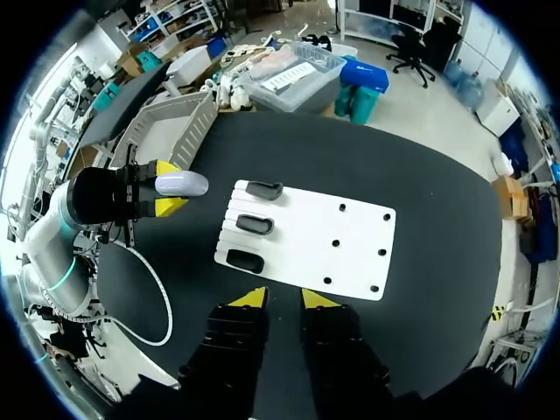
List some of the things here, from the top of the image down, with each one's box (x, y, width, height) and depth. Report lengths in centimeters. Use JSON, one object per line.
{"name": "clear plastic bin", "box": [240, 42, 106, 70], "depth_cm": 53.2}
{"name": "blue box", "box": [340, 60, 49, 34], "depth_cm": 80.6}
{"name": "gray plastic crate", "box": [110, 93, 107, 77], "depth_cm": 43.9}
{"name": "white board with holes", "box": [214, 180, 182, 121], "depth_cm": 29.1}

